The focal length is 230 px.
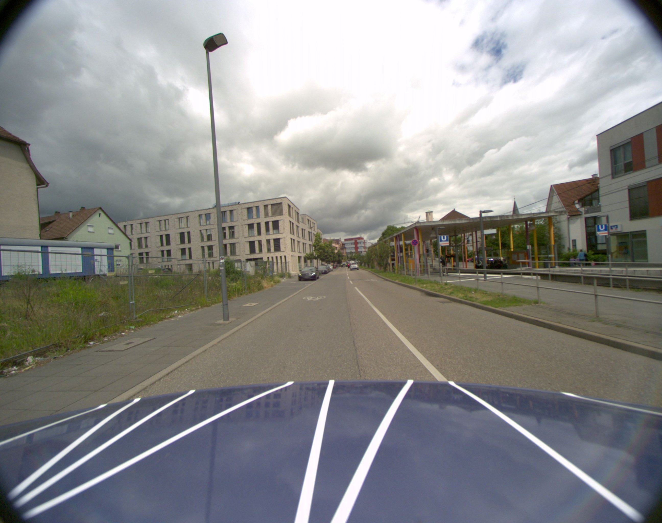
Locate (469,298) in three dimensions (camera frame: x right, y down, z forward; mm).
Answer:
(5358, 1343, 9088)

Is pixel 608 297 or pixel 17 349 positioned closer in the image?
pixel 17 349

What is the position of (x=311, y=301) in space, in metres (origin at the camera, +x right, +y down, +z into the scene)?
(-0.95, 1.73, 10.71)

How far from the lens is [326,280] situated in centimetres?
2320

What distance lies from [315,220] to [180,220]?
108 ft

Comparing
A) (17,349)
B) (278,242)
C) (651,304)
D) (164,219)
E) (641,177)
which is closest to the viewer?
(17,349)

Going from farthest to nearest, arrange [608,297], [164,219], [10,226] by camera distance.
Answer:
[164,219] > [10,226] > [608,297]

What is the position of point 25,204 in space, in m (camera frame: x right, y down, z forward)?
(-20.79, -4.00, 15.77)

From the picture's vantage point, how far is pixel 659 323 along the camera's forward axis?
5005 millimetres

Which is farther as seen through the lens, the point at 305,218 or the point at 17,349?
the point at 305,218

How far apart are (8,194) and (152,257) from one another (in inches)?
1626

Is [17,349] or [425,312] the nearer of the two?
[17,349]

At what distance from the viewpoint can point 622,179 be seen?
66.7ft

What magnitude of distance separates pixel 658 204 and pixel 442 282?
1909 centimetres

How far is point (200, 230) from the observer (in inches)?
1902

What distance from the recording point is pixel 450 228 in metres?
26.7

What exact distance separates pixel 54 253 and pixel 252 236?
3084 centimetres

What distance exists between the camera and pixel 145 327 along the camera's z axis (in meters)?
6.57

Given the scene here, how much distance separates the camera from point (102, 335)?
5.51 metres

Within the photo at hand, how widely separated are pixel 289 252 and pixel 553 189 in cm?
4729

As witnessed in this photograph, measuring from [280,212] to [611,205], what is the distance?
138 ft

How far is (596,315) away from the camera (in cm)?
575

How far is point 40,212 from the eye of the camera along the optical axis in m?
16.5
